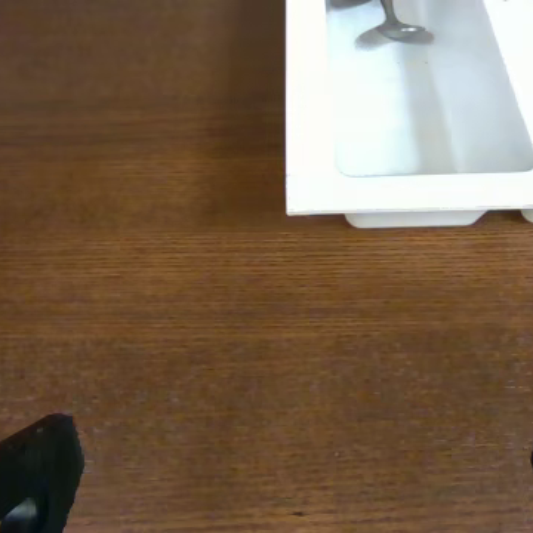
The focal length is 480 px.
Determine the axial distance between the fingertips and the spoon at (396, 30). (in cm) Estimated 23.9 centimeters.
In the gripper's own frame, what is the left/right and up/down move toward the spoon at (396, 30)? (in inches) Shift 1.9 inches right and 2.9 inches up.
